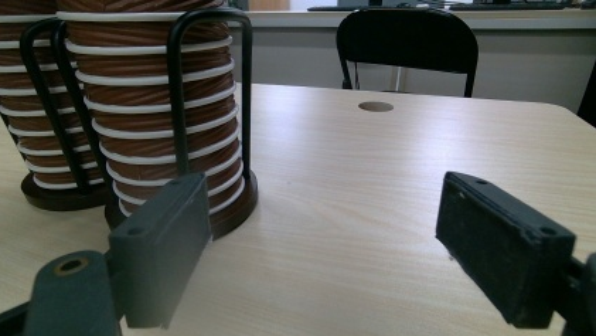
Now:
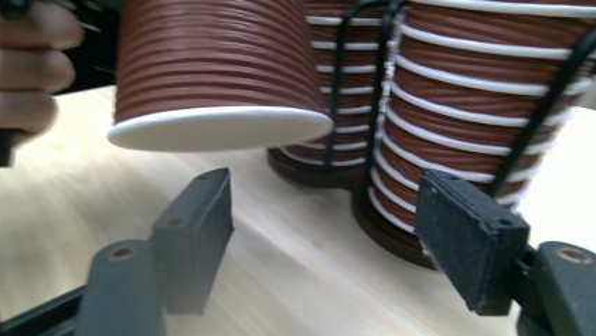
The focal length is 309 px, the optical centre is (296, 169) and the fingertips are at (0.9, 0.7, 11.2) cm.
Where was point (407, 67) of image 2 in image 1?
[88, 81]
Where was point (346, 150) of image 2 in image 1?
[94, 167]
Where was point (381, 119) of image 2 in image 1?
[97, 135]
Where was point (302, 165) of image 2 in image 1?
[56, 191]
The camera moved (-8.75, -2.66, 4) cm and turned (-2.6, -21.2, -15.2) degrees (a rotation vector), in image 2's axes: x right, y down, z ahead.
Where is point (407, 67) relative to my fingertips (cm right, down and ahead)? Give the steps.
Match in image 1: (88, 81)
Lens distortion: small
Corrected for the turn = (88, 81) rotated by (2.6, 21.2, 15.2) degrees = (250, 48)
Parallax in x = 250 - 407 = -157 px
Pixels from centre = 250 - 296 = -46 px
Depth = (focal length * move right - pixels from centre * move ahead) / parallax = (309 * (-8.75) - (-46) * 4) / (-157) = (-2703.75 - (-184)) / (-157) = -2519.75 / (-157) = 16.0 cm
Right of the camera = (x - centre x) * depth / focal length = (407 - 296) * 16.0 / 309 = 5.7 cm
Down from the camera = (y - centre y) * depth / focal length = (67 - 169) * 16.0 / 309 = -5.3 cm
From the fingertips = (right, down, depth) - fingertips = (5.7, -5.3, 16.0) - (0.9, 0.7, 11.2) = (4.8, -6.0, 4.8) cm
Between the fingers? no
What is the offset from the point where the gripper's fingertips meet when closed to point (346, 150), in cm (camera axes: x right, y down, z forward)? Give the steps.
Match in image 1: (94, 167)
Lens distortion: small
Corrected for the turn = (94, 167) rotated by (2.6, 21.2, 15.2) degrees = (237, 123)
Parallax in x = 237 - 346 = -109 px
Pixels from centre = 237 - 296 = -59 px
Depth = (focal length * move right - pixels from centre * move ahead) / parallax = (309 * (-8.75) - (-59) * 4) / (-109) = (-2703.75 - (-236)) / (-109) = -2467.75 / (-109) = 22.6 cm
Right of the camera = (x - centre x) * depth / focal length = (346 - 296) * 22.6 / 309 = 3.7 cm
Down from the camera = (y - centre y) * depth / focal length = (150 - 169) * 22.6 / 309 = -1.4 cm
From the fingertips = (right, down, depth) - fingertips = (3.7, -1.4, 22.6) - (0.9, 0.7, 11.2) = (2.8, -2.1, 11.4) cm
Between the fingers? no
